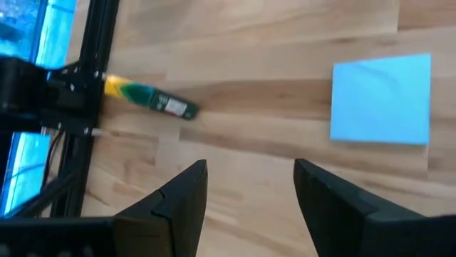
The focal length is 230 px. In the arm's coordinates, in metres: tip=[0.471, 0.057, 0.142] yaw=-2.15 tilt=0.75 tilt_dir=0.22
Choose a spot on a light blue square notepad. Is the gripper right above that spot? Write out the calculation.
Light blue square notepad: pixel (381, 101)
Spot straight below the gripper: (324, 165)
Error right in the picture ≈ 0.052 m
Error up in the picture ≈ 0.058 m
Picture right, in the arm's axes = (cos(yaw), sin(yaw)) = (cos(-2.15), sin(-2.15)) = (-0.547, -0.837)
Picture up, in the arm's axes = (-sin(yaw), cos(yaw)) = (0.837, -0.547)
Move = error right * picture right + error up * picture up = 0.052 * (-0.547, -0.837) + 0.058 * (0.837, -0.547) = (0.020, -0.075) m
Target = tip + move = (0.471, 0.057) + (0.020, -0.075) = (0.491, -0.018) m
Distance to move = sqrt(0.020^2 + (-0.075)^2) = 0.078 m
Lined up (within 0.02 m)? 0.078 >= 0.02, so no
